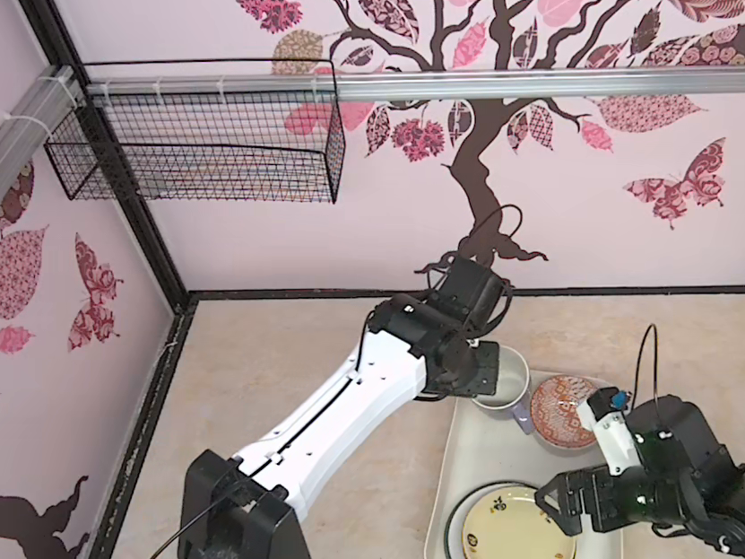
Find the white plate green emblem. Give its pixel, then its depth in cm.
(456, 519), 91.7 cm
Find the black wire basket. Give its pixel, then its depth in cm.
(109, 148), 98.3 cm
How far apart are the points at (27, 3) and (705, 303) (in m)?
1.125
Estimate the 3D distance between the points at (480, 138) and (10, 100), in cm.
64.1
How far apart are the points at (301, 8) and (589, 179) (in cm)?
51.6
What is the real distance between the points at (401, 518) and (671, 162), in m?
0.722
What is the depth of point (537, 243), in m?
1.234
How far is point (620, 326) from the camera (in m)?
1.190
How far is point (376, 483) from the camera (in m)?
0.979
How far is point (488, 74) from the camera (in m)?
0.957
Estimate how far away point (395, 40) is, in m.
0.908
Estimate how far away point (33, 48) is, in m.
0.856
